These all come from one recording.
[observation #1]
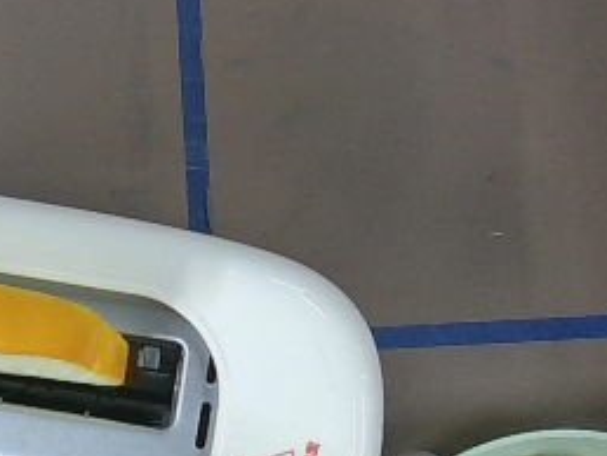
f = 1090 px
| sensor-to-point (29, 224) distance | 310 millimetres. |
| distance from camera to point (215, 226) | 470 millimetres. |
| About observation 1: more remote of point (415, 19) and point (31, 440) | Point (415, 19). |
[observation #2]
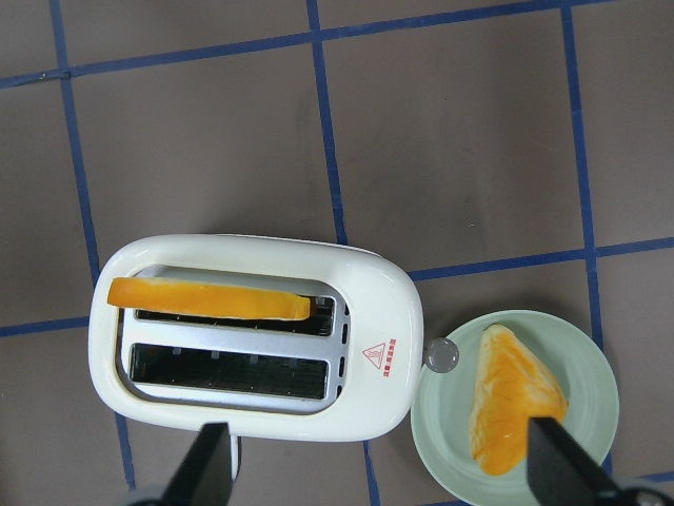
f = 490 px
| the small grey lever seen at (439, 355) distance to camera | 336 millimetres. |
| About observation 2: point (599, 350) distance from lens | 455 millimetres. |
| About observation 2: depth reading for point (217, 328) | 326 millimetres. |
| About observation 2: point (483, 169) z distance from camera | 471 millimetres. |
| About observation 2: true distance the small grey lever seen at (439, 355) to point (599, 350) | 212 millimetres. |
